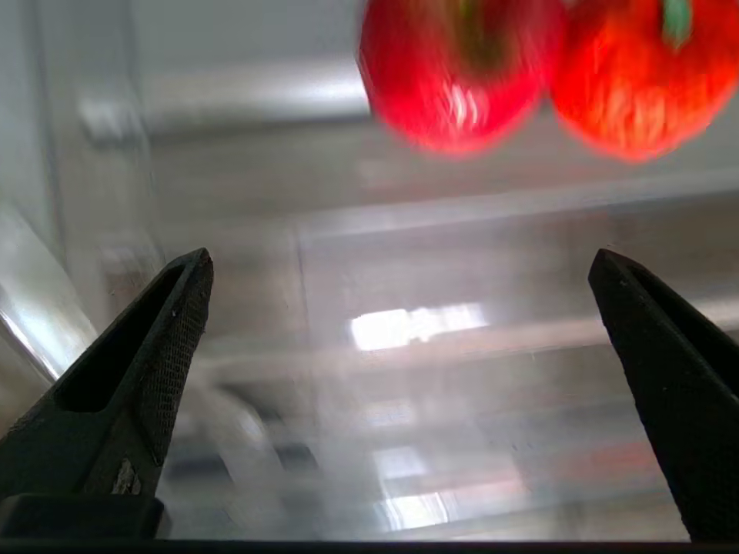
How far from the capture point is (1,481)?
0.061 meters

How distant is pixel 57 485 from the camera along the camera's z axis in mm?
61

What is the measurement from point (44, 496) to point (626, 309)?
0.346 ft

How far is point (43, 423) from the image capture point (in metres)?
0.069

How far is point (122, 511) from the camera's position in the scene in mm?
56

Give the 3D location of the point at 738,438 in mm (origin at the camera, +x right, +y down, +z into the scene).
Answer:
(55, 24, 73)

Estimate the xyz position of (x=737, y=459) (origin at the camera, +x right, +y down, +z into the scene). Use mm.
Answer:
(54, 27, 73)

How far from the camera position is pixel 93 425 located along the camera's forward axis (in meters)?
0.070

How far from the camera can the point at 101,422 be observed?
0.070m

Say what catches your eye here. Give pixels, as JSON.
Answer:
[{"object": "apple", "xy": [453, 70]}, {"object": "bumpier orange-red fruit", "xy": [646, 77]}]

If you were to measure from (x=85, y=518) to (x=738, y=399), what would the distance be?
96 millimetres

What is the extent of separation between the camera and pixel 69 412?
7.1 cm

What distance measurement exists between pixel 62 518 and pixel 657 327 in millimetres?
99

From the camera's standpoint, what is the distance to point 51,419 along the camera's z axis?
70mm

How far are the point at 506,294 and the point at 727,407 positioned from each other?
203 mm
